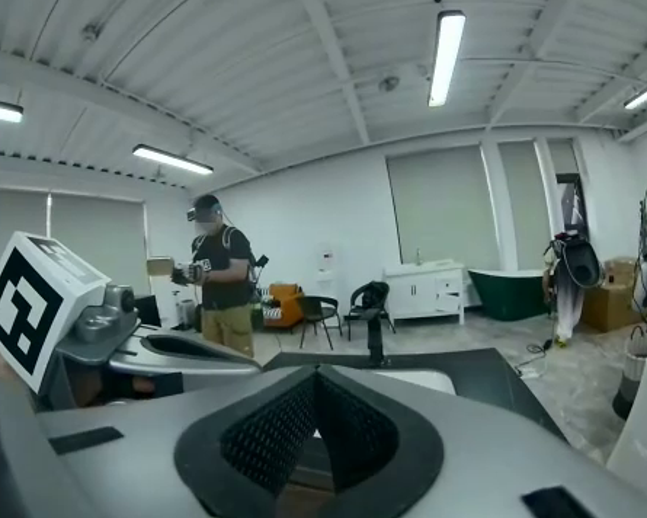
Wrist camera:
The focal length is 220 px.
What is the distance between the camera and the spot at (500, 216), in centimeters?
Around 274.7 cm.
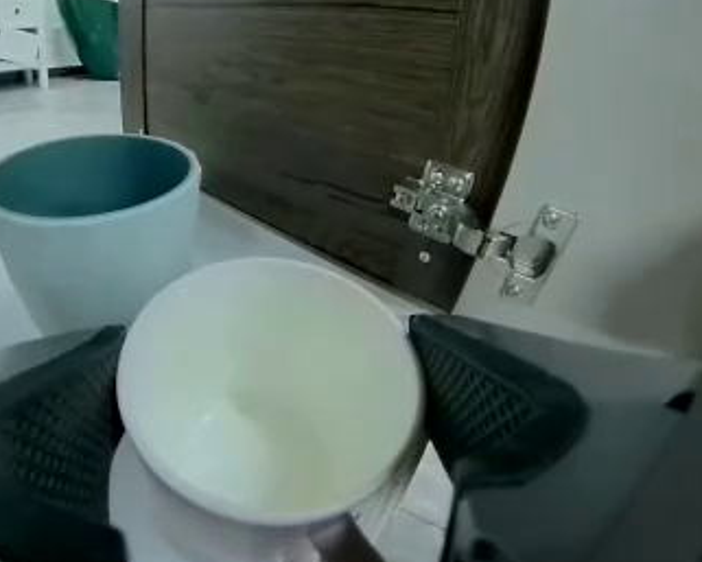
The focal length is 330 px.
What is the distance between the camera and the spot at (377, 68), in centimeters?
Around 18.1 cm.
